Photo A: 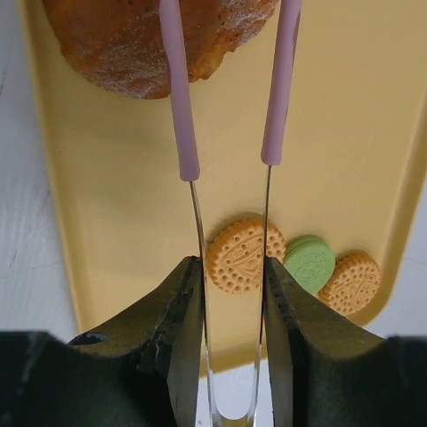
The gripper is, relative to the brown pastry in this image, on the right.
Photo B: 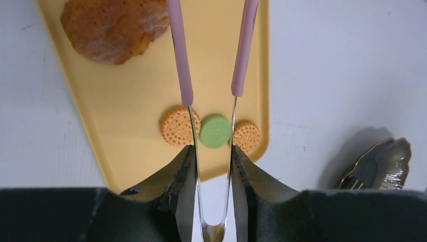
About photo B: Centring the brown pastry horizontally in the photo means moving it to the right.
